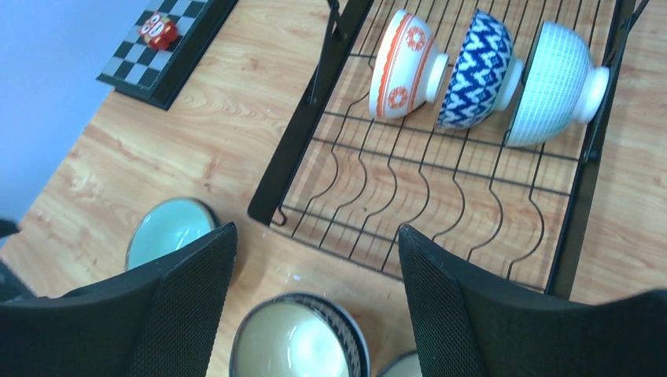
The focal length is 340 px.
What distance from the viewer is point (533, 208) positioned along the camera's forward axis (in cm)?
32.4

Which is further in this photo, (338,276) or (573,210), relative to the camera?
(338,276)

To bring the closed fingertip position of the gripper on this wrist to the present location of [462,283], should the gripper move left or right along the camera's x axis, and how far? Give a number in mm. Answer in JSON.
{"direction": "right", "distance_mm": 38}

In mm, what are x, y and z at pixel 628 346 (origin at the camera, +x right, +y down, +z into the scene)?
(34, 19, 39)

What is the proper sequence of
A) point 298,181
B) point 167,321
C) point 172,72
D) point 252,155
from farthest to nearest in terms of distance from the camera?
point 172,72 → point 252,155 → point 298,181 → point 167,321

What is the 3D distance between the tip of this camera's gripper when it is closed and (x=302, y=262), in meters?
0.250

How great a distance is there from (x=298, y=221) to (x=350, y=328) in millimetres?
165

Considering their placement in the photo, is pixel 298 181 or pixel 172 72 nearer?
pixel 298 181

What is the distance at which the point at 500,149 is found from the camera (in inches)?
13.52

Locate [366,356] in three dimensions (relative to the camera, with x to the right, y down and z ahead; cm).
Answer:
(2.8, 13.2, 26.2)

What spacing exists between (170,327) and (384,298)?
0.286 metres

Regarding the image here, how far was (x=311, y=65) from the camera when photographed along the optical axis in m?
0.493

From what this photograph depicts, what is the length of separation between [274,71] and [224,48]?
0.411ft

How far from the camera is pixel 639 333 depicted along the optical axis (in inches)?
1.47

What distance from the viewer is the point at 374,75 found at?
32.1 cm

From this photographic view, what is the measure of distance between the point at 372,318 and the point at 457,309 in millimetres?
282

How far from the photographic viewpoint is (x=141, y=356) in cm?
7.5

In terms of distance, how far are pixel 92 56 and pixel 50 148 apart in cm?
18.9

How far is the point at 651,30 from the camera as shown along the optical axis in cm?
35.3

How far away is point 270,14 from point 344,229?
0.398m

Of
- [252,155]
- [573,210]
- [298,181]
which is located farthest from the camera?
[252,155]

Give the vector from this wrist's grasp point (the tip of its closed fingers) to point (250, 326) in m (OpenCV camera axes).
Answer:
(-0.062, 0.100, 0.139)

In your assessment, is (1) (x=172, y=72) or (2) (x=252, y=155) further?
(1) (x=172, y=72)

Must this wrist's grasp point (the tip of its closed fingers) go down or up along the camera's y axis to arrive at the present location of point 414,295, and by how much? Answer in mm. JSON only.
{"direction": "down", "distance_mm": 20}

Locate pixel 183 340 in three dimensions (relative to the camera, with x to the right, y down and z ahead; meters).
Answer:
(-0.042, 0.044, 0.096)

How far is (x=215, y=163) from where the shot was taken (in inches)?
19.08

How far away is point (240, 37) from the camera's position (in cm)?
56.6
